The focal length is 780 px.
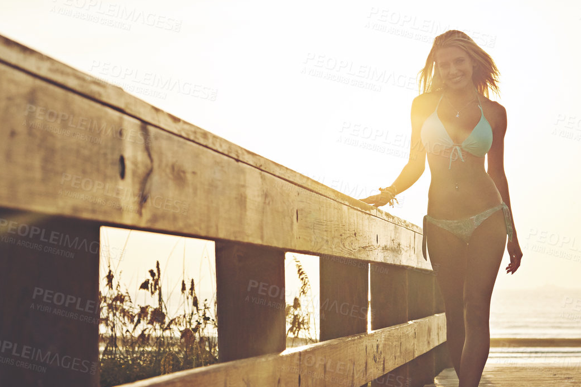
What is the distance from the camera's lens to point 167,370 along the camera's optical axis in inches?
206

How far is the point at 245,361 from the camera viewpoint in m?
2.07

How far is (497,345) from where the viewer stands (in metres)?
12.1

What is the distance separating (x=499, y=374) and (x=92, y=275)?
6271 millimetres

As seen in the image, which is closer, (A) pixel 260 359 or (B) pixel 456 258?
(A) pixel 260 359

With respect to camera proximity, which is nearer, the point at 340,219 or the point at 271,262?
the point at 271,262

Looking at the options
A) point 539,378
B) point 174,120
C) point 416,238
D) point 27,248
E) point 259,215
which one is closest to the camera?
point 27,248

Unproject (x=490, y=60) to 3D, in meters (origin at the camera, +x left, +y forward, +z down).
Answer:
(-1.13, 4.37, -0.75)

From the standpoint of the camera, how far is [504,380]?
21.1ft

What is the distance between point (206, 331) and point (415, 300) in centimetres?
158

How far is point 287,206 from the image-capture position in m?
2.41

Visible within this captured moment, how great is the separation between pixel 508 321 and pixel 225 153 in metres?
57.8

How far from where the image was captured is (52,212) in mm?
1214

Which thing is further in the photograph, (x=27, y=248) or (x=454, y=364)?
(x=454, y=364)

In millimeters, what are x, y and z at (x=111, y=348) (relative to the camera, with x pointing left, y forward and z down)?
(1331, 5943, 1157)

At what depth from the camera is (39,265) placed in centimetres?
128

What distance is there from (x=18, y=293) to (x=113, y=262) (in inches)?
189

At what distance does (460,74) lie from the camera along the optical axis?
13.9 ft

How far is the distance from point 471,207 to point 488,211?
9 cm

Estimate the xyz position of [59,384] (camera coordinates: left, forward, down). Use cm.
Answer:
(37, 130, 31)

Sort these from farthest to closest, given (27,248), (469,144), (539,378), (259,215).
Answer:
(539,378) > (469,144) > (259,215) > (27,248)

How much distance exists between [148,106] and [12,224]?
1.33 ft

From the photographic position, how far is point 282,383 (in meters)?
2.38
